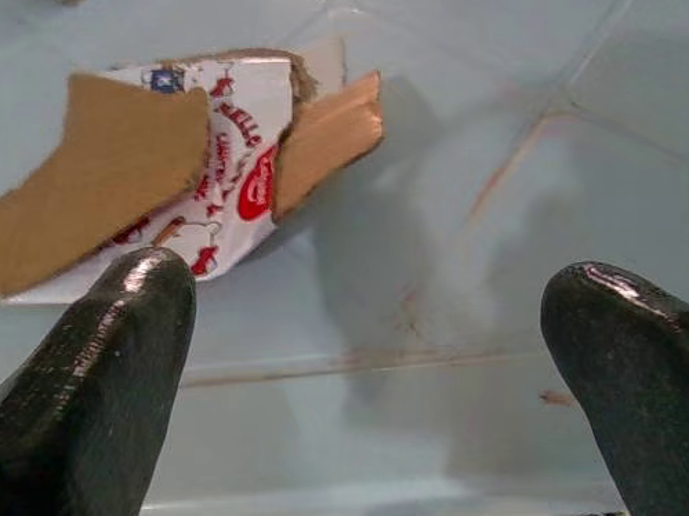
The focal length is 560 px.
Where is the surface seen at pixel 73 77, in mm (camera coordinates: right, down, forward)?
(-109, -73, 221)

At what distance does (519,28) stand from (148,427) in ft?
0.722

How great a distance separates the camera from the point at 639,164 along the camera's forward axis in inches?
7.20

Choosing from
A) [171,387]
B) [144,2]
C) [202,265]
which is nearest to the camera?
[171,387]

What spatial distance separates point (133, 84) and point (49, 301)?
0.094 meters

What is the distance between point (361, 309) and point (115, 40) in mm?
187

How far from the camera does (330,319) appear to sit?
159 millimetres

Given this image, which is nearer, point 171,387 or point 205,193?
point 171,387

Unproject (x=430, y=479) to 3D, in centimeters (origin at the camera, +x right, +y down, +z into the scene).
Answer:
(2.0, 5.1, 13.3)

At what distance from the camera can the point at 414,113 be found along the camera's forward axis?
0.680 feet

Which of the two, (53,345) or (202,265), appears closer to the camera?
(53,345)

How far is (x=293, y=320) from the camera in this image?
0.160 m

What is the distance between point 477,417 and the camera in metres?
0.139

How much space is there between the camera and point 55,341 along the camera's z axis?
0.226 ft

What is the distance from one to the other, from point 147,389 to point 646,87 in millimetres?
203

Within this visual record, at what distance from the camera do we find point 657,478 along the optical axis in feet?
0.250

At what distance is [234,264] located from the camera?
0.162 m

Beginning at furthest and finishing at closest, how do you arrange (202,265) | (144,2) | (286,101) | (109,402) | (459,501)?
1. (144,2)
2. (286,101)
3. (202,265)
4. (459,501)
5. (109,402)

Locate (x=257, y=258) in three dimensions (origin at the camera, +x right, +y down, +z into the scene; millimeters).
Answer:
(-27, 0, 174)

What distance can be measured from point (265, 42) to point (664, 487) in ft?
0.729

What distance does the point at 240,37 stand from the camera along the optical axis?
246 mm

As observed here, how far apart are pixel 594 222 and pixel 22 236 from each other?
18.4 centimetres

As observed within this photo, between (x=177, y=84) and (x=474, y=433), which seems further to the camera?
(x=177, y=84)
